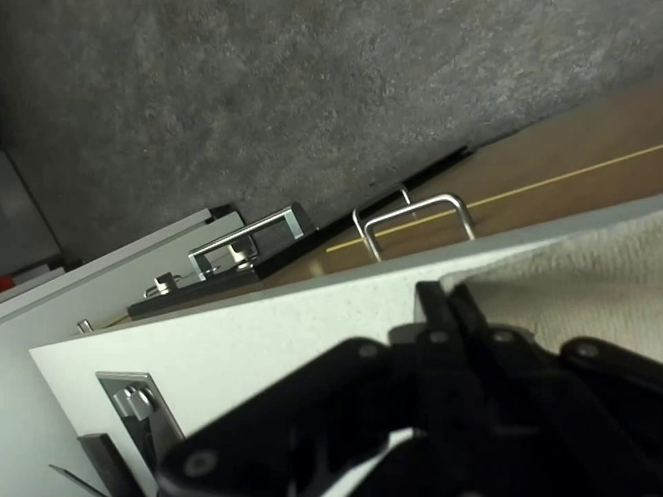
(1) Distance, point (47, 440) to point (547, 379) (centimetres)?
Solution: 150.0 centimetres
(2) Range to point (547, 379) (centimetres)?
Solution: 10.1 centimetres
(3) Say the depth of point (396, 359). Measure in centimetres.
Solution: 12.5 centimetres
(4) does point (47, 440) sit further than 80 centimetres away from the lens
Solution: yes
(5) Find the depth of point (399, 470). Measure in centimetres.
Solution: 8.6 centimetres
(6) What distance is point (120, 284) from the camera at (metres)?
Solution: 1.697 metres
